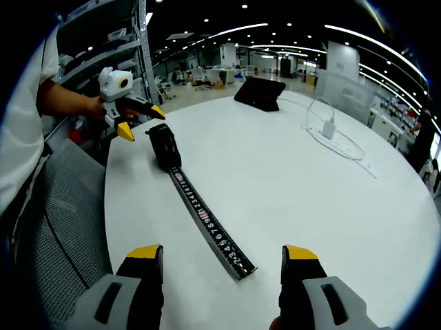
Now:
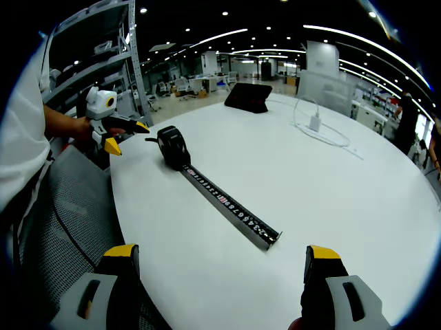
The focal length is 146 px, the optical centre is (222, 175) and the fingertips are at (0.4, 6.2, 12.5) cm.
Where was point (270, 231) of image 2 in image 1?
[246, 262]
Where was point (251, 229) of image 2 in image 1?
[226, 256]
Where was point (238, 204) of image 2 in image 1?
[218, 223]
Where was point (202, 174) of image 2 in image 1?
[189, 181]
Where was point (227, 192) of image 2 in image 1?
[209, 207]
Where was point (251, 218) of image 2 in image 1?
[228, 242]
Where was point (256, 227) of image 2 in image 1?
[232, 254]
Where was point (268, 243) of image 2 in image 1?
[240, 275]
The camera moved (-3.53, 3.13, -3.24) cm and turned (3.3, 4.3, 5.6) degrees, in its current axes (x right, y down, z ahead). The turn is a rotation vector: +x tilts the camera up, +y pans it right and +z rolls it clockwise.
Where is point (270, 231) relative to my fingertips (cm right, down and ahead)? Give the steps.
Same point in image 1: (246, 262)
Lens distortion: too large to triangulate
Estimated depth ~ 17.2 cm
Right of the camera ~ 6.2 cm
Down from the camera ~ 7.3 cm
From the fingertips = (right, down, depth) - fingertips = (6.2, 7.3, 17.2) - (0.4, 6.2, 12.5) = (5.8, 1.1, 4.7) cm
Would the fingertips close on that exact spot? no
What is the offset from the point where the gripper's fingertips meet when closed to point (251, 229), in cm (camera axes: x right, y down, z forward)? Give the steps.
Same point in image 1: (226, 256)
Lens distortion: too large to triangulate
Estimated depth ~ 17.9 cm
Right of the camera ~ 3.8 cm
Down from the camera ~ 7.0 cm
From the fingertips = (right, down, depth) - fingertips = (3.8, 7.0, 17.9) - (0.4, 6.2, 12.5) = (3.4, 0.8, 5.4) cm
Would the fingertips close on that exact spot? no
